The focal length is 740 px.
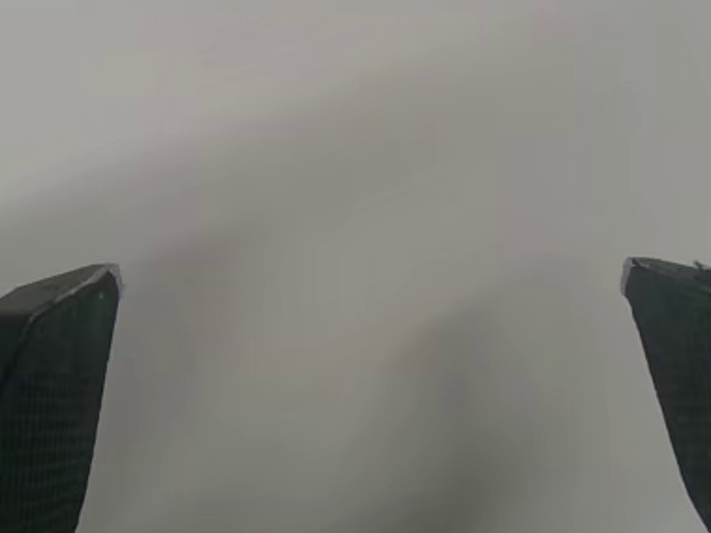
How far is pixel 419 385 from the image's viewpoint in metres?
0.134

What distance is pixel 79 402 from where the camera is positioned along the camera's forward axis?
8.5 cm

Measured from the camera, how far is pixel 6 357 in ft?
0.221

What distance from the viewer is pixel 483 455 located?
128 millimetres

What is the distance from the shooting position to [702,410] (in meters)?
0.086

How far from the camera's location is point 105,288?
0.093m

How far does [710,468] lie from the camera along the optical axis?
0.282 feet

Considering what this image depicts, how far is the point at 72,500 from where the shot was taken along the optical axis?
0.081 meters
